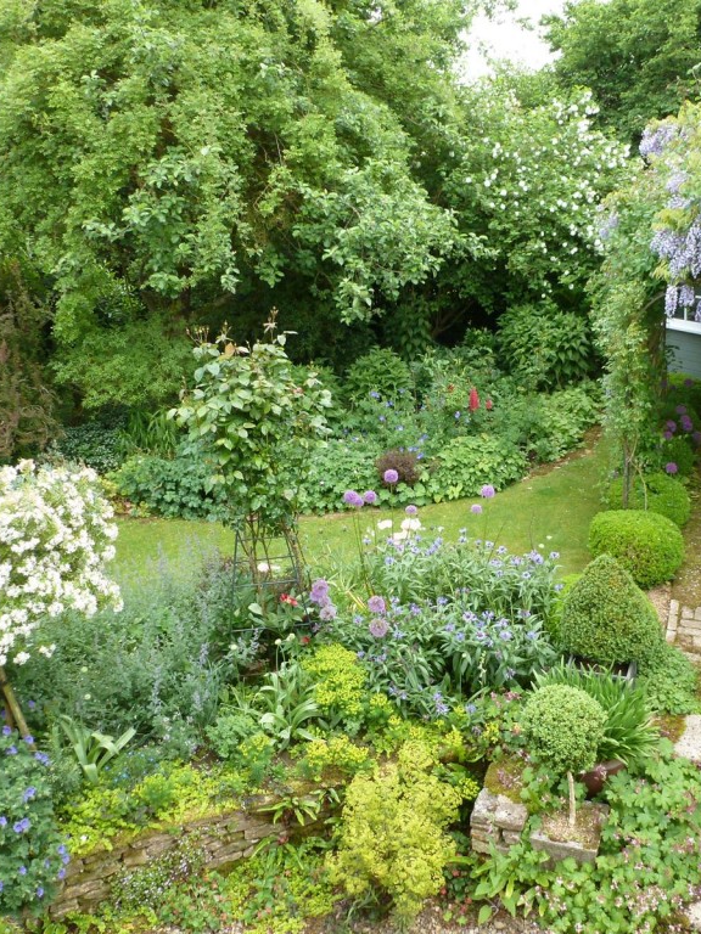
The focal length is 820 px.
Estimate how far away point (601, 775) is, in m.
4.422
